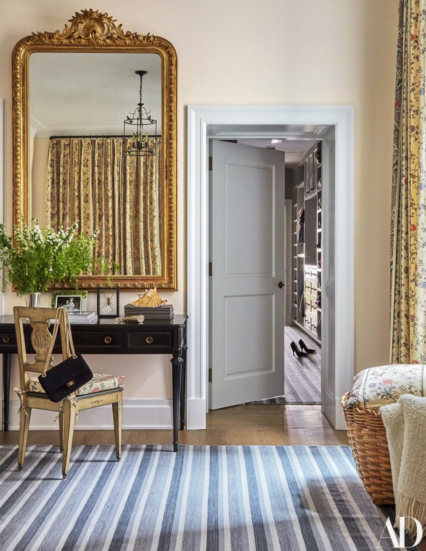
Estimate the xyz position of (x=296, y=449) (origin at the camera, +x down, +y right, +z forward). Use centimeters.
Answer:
(107, 51, 312)

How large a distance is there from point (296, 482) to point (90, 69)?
115 inches

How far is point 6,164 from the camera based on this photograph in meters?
3.51

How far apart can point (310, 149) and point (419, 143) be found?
4723 mm

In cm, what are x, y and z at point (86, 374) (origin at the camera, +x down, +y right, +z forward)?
(52, -67, 268)

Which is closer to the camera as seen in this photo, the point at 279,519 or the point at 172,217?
the point at 279,519

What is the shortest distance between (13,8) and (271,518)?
3.55 metres

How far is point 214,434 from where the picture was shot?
3.39 m

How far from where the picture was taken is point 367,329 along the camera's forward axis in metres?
3.53

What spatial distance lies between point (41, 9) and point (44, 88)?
54cm

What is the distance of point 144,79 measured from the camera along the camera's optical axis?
3.49 meters

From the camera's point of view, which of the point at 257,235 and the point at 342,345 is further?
the point at 257,235

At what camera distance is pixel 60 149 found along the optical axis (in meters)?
3.49

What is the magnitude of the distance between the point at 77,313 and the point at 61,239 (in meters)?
0.50

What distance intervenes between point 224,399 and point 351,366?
3.60 ft

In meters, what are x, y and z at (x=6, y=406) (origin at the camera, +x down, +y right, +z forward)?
(0.90, -1.42, 3.50)

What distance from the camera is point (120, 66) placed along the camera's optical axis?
3.48m

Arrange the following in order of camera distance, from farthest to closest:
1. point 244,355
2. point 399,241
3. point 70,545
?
point 244,355, point 399,241, point 70,545

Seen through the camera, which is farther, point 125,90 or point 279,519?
point 125,90

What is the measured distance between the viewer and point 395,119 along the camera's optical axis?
315cm

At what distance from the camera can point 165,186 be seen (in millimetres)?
3504

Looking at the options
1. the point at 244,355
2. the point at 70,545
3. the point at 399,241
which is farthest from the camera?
the point at 244,355

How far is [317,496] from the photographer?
246 centimetres
